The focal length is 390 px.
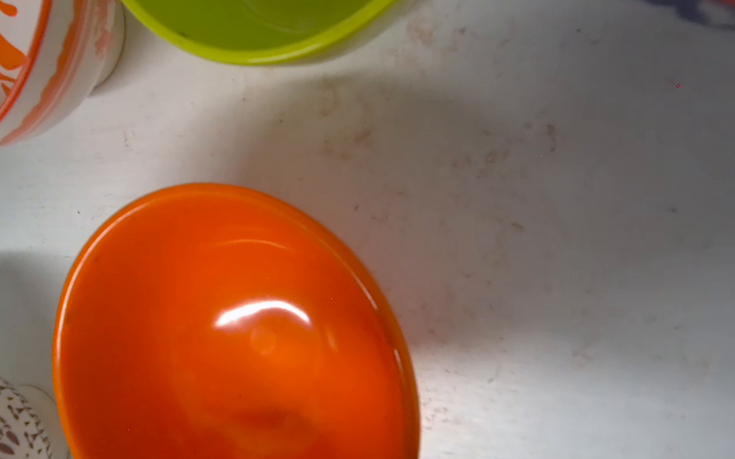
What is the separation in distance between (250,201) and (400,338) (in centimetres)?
4.7

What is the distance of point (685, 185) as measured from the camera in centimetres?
13.4

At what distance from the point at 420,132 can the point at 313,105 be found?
4.0cm

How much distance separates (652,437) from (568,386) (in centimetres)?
2.8

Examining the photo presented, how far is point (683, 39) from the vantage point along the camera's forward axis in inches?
5.21

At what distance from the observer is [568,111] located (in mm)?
137

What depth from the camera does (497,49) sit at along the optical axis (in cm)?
13.9

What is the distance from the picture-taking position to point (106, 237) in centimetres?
9.9

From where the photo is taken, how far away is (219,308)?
0.136 metres

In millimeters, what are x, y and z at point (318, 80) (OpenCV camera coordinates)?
(-19, -50, 148)

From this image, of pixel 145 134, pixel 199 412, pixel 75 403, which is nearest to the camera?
pixel 75 403

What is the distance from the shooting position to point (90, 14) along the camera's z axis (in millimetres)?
111

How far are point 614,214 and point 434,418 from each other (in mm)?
88

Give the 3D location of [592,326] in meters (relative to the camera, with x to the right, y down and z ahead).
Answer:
(0.072, 0.031, 0.139)

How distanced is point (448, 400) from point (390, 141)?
91mm

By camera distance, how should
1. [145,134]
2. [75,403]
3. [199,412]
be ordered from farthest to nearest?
[145,134] → [199,412] → [75,403]

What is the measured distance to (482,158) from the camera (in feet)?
0.464

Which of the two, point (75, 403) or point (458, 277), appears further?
point (458, 277)

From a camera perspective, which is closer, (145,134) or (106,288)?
(106,288)

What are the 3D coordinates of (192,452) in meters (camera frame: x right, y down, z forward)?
(-0.063, 0.075, 0.128)

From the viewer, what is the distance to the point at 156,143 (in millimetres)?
159

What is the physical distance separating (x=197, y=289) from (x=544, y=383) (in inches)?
4.86

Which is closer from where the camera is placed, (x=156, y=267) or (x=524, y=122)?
(x=156, y=267)
